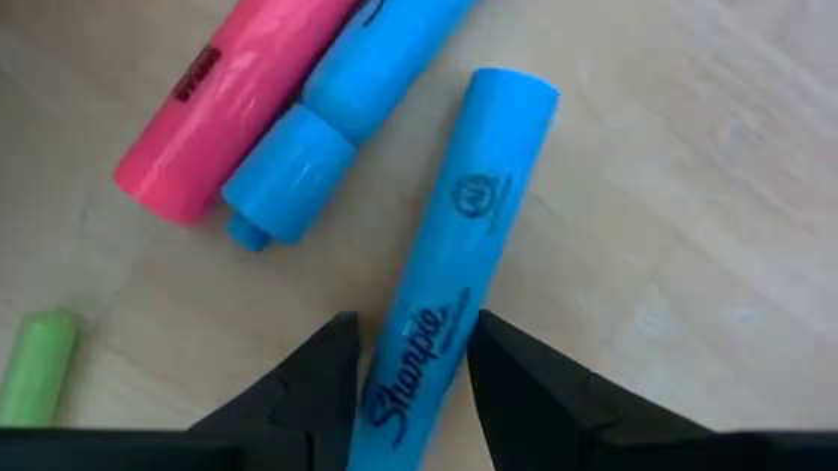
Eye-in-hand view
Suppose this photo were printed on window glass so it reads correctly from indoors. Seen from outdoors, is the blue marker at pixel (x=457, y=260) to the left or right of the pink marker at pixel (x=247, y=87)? left
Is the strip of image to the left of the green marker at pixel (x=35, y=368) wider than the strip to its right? no
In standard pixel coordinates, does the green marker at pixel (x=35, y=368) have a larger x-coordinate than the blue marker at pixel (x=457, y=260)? no
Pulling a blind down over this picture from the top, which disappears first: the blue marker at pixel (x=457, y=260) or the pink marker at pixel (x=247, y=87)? the pink marker
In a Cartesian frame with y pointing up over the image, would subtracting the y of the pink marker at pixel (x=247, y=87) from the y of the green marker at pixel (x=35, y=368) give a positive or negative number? negative
